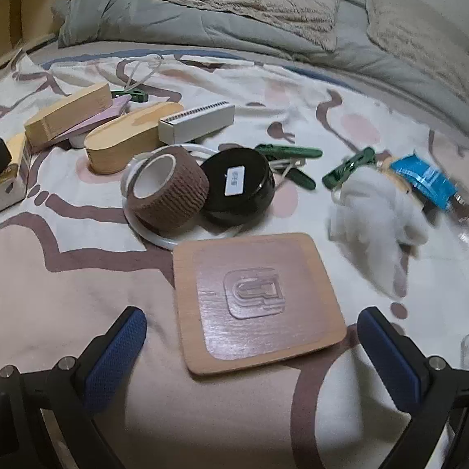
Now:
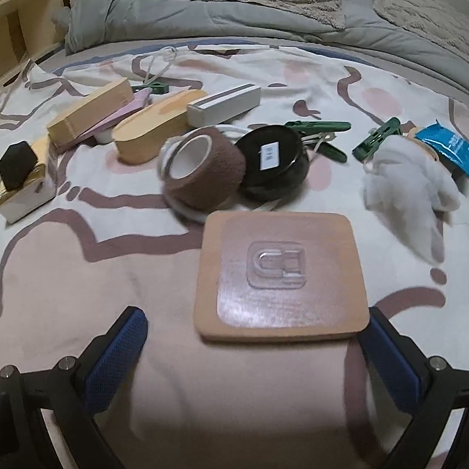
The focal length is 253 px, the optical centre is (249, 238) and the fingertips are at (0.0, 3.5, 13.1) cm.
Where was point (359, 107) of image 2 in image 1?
[336, 133]
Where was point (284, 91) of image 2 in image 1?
[261, 111]
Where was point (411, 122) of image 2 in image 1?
[388, 152]
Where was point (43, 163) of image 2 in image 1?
[16, 162]
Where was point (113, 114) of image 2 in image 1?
[89, 119]
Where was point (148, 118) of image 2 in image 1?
[122, 128]
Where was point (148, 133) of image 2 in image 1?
[119, 144]
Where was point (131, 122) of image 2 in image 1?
[105, 130]
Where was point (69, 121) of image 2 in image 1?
[46, 122]
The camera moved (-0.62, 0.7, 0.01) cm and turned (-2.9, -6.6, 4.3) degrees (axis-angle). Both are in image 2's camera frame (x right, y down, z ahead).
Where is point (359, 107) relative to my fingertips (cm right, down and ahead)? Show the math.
Same point in image 1: (336, 133)
Lens distortion: too large to triangulate
Estimated depth ≈ 21.5 cm
Right of the camera ≈ 11.2 cm
Down from the camera ≈ -13.4 cm
Offset = (right, down, depth) − fingertips = (11.2, -13.4, 21.5) − (0.0, 3.5, 13.1) = (11.2, -16.9, 8.4) cm
If I closed now, would that point be between the fingertips? no
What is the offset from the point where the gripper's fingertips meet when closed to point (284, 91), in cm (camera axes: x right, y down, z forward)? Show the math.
Same point in image 1: (261, 111)
Lens distortion: too large to triangulate
Estimated depth ≈ 20.2 cm
Right of the camera ≈ 3.1 cm
Down from the camera ≈ -13.5 cm
Offset = (right, down, depth) − fingertips = (3.1, -13.5, 20.2) − (0.0, 3.5, 13.1) = (3.1, -17.0, 7.1) cm
If I closed now, would that point be between the fingertips? no
